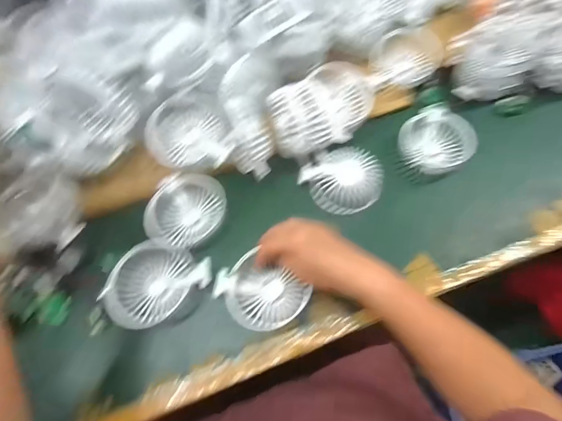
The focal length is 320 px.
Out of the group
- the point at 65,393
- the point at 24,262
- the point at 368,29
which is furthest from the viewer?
the point at 368,29

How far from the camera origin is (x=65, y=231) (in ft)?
1.36

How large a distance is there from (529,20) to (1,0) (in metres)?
0.85

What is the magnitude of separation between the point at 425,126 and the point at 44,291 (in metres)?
0.52

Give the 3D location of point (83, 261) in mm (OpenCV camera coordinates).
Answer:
(-234, 60, 411)

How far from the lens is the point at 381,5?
46.6 cm

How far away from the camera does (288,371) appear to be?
17.93 inches

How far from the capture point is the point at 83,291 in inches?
15.99

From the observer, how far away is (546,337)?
0.98m

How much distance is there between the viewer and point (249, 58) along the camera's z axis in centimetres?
40.1

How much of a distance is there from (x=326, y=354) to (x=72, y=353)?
0.31 meters

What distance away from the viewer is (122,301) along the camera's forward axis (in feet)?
1.26

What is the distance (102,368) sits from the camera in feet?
1.23

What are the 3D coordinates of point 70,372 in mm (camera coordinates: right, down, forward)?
(-223, 173, 377)

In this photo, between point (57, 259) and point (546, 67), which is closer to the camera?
point (57, 259)

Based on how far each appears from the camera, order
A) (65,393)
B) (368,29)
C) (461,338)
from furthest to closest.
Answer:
(368,29) > (65,393) > (461,338)

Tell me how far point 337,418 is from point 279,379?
13.4 cm

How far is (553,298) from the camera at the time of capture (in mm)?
949

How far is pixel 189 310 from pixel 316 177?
223 millimetres

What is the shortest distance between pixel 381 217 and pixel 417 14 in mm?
350

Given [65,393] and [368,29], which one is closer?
[65,393]

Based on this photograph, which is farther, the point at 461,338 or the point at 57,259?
the point at 57,259

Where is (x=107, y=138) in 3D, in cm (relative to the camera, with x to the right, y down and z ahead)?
(-22.0, -9.3, 43.2)
